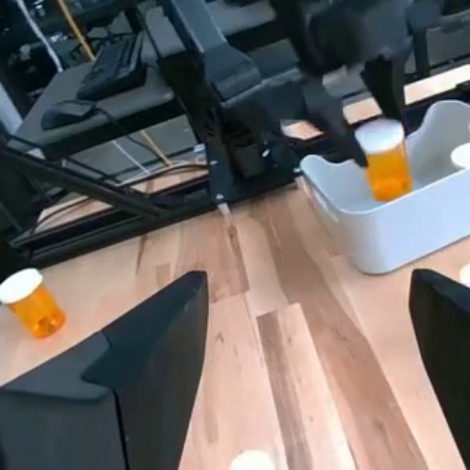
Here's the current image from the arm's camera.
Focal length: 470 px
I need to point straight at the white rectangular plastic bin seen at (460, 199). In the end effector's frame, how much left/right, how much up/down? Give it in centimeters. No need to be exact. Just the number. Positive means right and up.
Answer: [16, -8]
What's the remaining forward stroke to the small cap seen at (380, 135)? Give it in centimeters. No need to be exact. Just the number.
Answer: 32
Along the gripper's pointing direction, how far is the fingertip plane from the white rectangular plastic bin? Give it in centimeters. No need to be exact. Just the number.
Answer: 30
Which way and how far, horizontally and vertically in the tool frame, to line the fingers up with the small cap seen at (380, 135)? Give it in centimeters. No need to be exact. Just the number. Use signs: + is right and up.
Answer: [9, -3]
